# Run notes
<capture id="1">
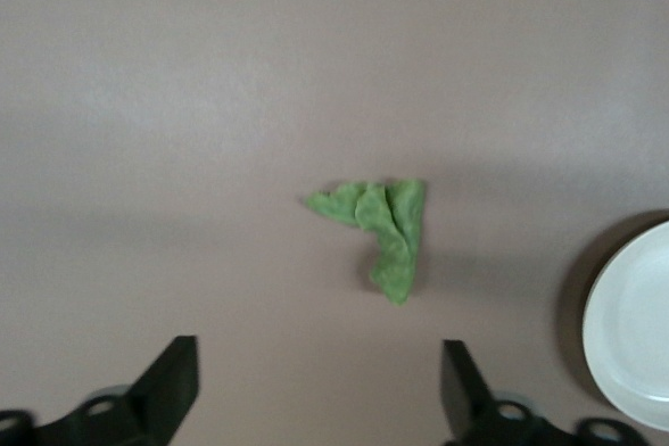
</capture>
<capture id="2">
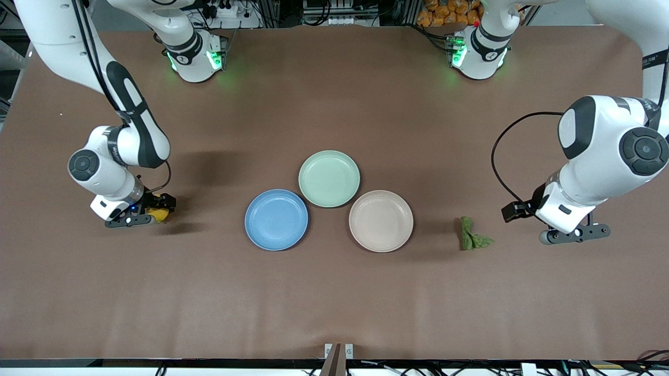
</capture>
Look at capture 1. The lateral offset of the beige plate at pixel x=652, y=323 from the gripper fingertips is 0.29 metres right.
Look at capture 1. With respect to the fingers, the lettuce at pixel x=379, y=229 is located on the right.
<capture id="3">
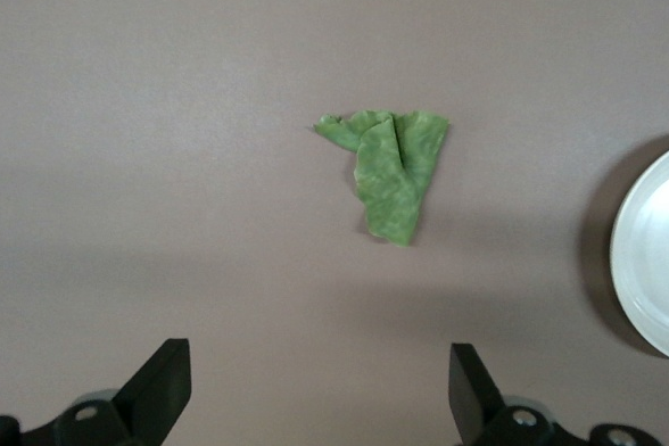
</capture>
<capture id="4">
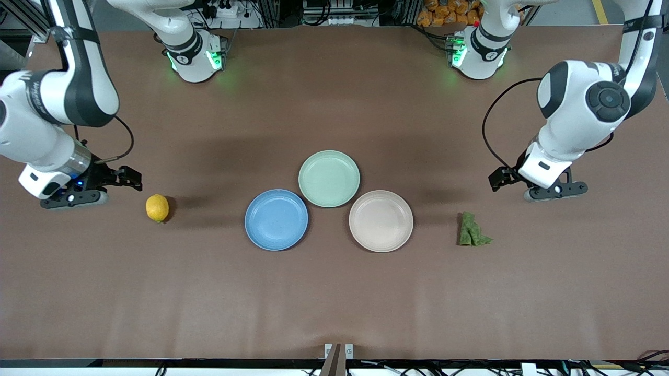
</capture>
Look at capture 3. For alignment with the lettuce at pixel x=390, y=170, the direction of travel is right.
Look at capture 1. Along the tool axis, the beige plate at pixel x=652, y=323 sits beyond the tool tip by 0.23 metres.
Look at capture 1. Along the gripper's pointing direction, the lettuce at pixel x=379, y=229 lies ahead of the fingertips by 0.22 metres.
